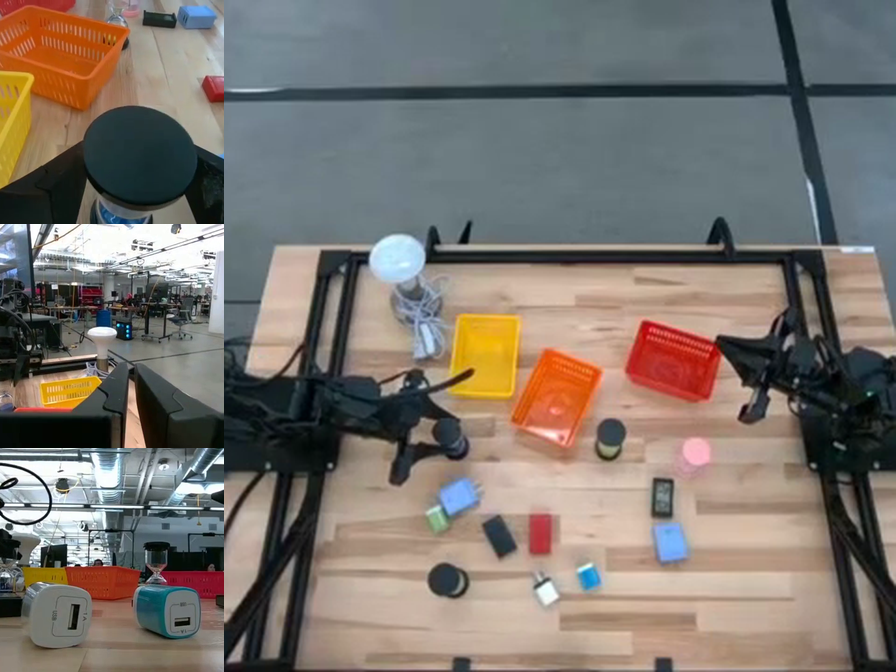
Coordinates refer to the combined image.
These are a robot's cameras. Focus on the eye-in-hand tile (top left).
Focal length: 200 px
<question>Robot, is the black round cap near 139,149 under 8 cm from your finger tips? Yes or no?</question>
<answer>yes</answer>
